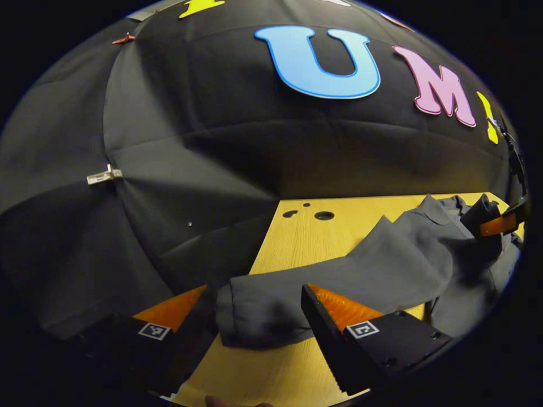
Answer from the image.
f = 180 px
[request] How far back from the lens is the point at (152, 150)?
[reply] 41.1 centimeters
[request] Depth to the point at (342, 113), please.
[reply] 39.2 centimeters
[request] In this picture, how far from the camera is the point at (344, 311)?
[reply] 8.8 centimeters
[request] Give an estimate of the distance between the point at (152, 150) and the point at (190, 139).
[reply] 11.7 centimeters
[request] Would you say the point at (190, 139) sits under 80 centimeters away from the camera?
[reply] yes
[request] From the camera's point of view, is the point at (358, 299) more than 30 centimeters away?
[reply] no
